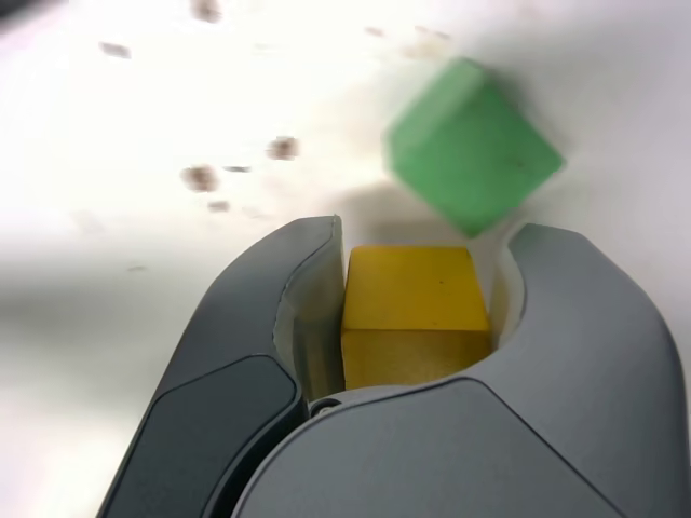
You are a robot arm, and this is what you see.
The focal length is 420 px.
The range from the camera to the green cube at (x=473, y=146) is 5 inches.
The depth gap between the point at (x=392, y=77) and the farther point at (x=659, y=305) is 2 inches.
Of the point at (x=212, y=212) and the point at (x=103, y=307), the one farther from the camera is the point at (x=103, y=307).
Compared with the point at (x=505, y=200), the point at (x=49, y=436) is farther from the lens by 6 inches.
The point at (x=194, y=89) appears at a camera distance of 6 inches.
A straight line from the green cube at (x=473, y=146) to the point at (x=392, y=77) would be 2 inches long.
